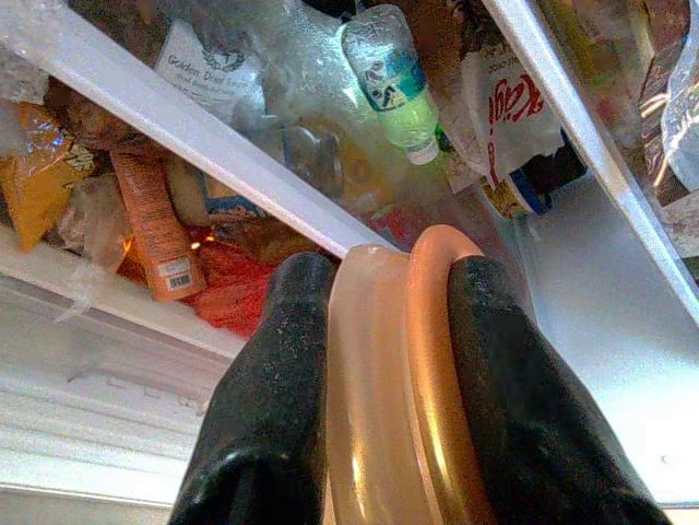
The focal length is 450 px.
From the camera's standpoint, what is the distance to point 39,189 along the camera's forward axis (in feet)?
1.064

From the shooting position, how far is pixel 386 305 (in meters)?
0.088

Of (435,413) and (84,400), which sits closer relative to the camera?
(435,413)

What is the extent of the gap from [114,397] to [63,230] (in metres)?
0.383

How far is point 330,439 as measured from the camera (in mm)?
74

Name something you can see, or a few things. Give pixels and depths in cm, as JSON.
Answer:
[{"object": "white packet", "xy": [204, 73], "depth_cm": 30.2}]

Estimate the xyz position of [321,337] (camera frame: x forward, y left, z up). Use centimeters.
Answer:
(7.5, 0.5, -1.3)

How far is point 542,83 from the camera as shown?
7.10 inches

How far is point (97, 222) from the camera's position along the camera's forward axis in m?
0.351

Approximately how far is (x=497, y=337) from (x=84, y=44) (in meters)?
0.221

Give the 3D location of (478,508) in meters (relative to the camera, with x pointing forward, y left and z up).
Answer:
(0.060, -0.017, -0.034)

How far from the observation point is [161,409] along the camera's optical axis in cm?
67.8

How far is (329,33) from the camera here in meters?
0.362

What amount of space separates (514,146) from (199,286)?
34.3 cm

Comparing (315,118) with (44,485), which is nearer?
(315,118)

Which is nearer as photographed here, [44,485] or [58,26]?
[58,26]

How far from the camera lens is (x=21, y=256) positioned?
1.158ft

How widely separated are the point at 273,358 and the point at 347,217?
0.826ft
